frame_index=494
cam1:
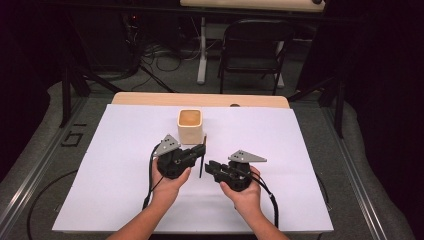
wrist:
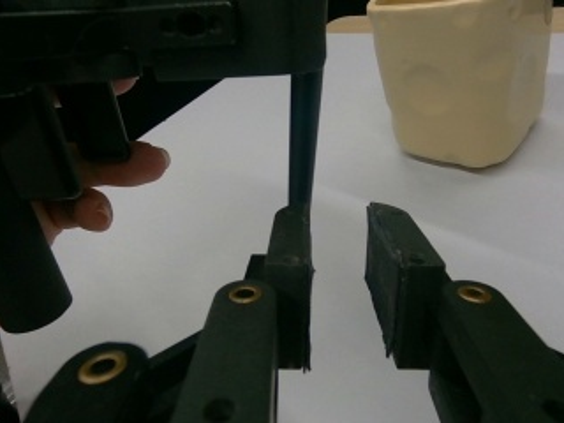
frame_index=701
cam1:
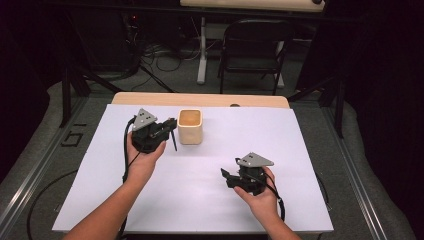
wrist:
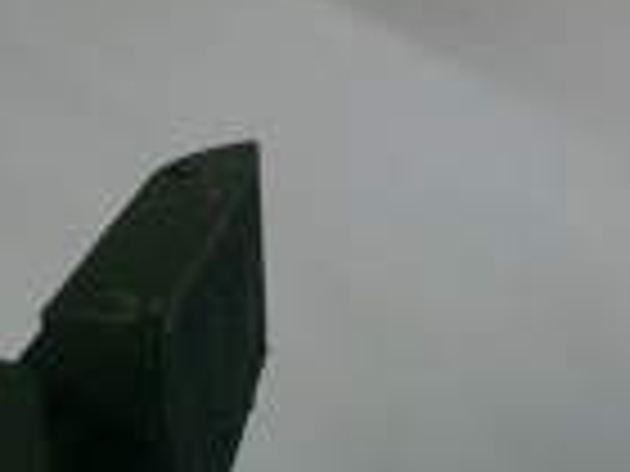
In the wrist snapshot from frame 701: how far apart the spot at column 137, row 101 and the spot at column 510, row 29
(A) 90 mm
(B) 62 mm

A

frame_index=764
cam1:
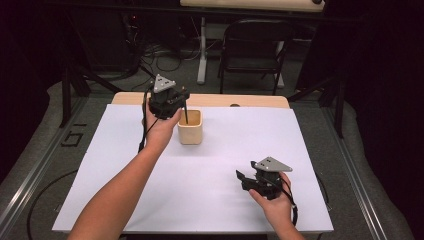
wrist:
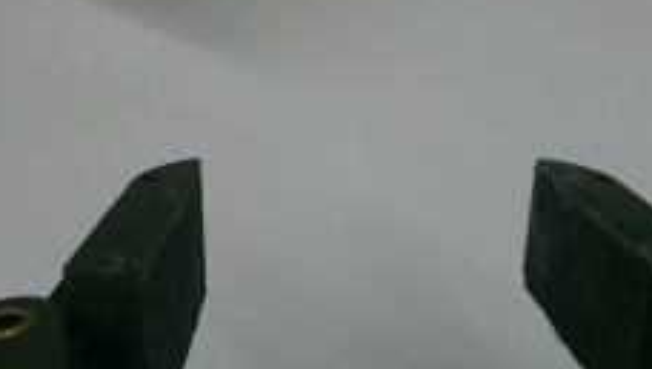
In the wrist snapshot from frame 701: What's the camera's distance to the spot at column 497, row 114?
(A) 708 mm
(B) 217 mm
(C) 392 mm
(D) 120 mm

B

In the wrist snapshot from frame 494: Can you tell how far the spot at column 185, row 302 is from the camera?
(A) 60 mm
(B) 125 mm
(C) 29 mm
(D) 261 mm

D

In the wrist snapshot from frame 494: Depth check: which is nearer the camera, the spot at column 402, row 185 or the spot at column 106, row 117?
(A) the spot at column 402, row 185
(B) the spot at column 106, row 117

B

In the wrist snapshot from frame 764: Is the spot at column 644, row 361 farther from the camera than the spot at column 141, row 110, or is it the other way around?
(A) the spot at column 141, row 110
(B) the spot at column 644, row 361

A

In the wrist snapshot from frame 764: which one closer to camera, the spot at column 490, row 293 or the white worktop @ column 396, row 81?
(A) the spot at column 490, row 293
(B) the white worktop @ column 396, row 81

A

